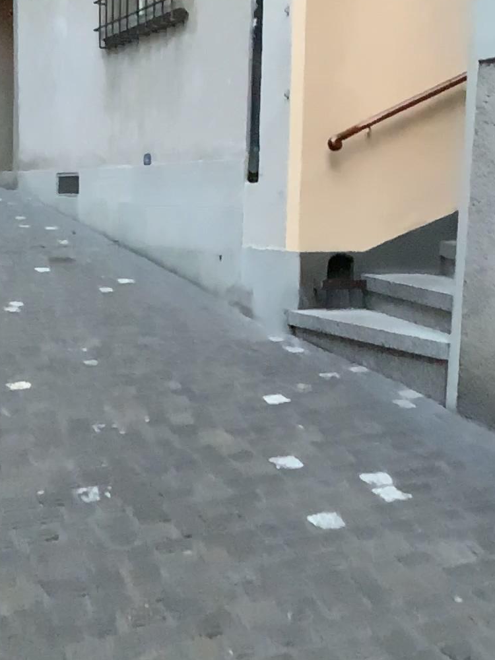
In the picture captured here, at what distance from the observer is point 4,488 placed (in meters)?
3.24

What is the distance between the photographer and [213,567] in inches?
111

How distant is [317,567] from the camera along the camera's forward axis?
284 cm

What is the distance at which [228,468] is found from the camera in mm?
3488

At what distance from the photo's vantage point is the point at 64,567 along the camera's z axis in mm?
2763

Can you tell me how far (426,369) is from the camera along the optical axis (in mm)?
4610

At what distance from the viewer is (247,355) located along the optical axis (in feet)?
15.6

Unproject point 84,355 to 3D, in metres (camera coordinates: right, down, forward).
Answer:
(-0.71, 0.11, 4.61)

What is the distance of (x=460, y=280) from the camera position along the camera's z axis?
4145 millimetres

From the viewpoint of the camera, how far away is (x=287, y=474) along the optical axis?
11.4ft

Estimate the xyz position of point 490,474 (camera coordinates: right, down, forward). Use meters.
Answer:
(0.83, 0.49, 3.55)
